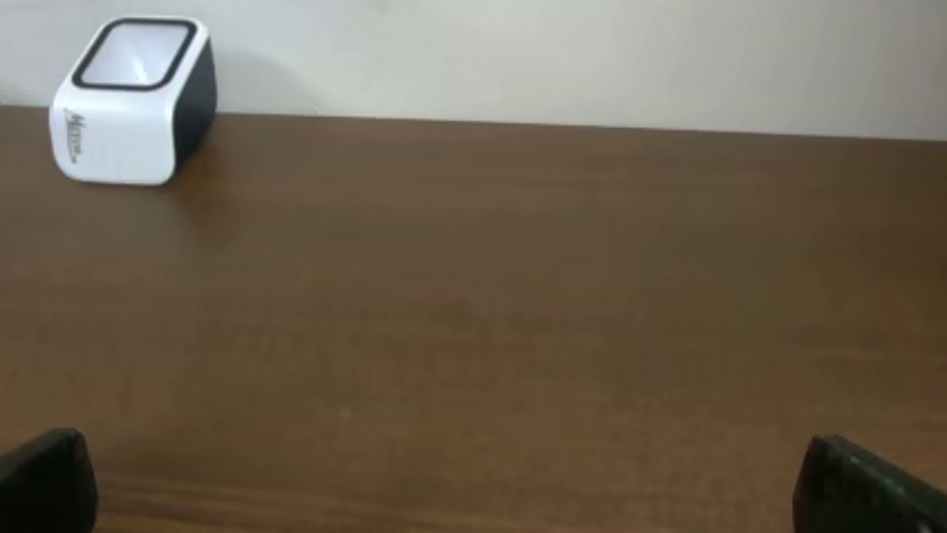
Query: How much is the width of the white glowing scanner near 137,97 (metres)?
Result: That'd be about 0.117 metres.
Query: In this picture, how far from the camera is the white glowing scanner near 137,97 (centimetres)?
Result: Around 49.9 centimetres.
